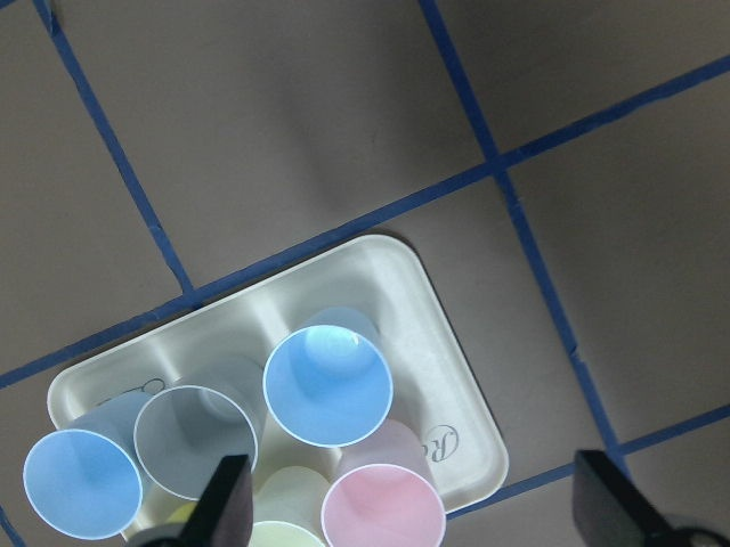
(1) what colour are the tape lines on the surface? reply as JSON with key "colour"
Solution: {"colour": "blue"}
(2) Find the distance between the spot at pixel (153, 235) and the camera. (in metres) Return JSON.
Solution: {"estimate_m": 0.386}
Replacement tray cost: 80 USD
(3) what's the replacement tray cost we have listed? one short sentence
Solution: The replacement tray cost is 80 USD.
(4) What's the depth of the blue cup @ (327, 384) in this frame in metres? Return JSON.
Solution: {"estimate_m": 0.382}
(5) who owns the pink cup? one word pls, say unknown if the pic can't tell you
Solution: Unknown
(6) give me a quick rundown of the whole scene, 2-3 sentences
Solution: A pale tray holding several cups in different colours sits on a flat surface marked with a grid of tape lines. Dark gripper fingers reach in from the bottom edge, and the surface beyond the tray is mostly clear.
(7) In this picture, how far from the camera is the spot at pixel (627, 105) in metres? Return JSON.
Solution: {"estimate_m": 0.357}
